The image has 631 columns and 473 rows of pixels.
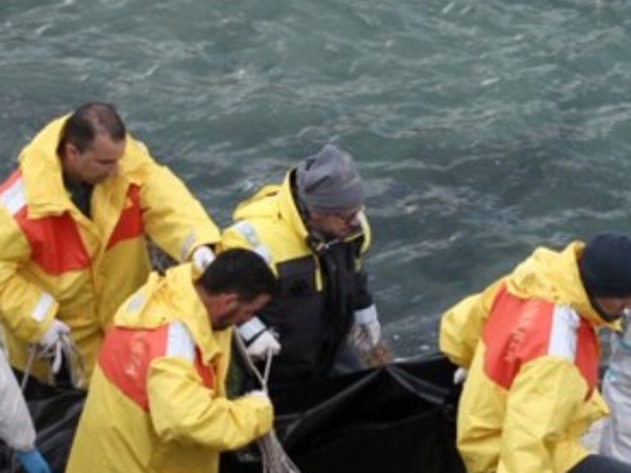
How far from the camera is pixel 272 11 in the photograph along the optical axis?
127 feet

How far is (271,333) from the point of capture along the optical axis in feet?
61.4

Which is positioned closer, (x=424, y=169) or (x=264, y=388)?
(x=264, y=388)

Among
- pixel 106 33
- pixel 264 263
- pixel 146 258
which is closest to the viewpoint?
pixel 264 263

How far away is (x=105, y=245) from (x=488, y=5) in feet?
63.9

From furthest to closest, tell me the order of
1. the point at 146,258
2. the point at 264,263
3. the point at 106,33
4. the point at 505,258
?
the point at 106,33
the point at 505,258
the point at 146,258
the point at 264,263

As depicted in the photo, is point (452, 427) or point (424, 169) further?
point (424, 169)

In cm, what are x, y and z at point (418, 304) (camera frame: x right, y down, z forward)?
(77, 51, 3154)

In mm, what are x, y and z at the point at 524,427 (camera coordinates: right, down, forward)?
(836, 768, 16837)

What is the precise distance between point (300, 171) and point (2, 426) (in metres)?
1.98

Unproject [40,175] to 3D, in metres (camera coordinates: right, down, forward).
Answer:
(-1.24, -0.28, 18.90)

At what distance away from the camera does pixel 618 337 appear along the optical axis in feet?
60.5

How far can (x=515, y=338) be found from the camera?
1723 cm

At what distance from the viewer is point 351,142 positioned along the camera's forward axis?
115 ft

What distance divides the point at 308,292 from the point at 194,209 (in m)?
0.97

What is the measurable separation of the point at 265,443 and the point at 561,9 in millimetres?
20776

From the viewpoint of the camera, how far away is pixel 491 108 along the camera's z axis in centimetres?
3599

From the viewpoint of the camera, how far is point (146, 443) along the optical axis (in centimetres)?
1725

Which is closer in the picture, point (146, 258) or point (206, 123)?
point (146, 258)

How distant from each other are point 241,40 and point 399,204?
4945mm

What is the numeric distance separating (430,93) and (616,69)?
1.67 metres

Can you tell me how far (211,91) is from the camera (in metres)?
36.9

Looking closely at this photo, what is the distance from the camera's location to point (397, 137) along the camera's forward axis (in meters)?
35.4
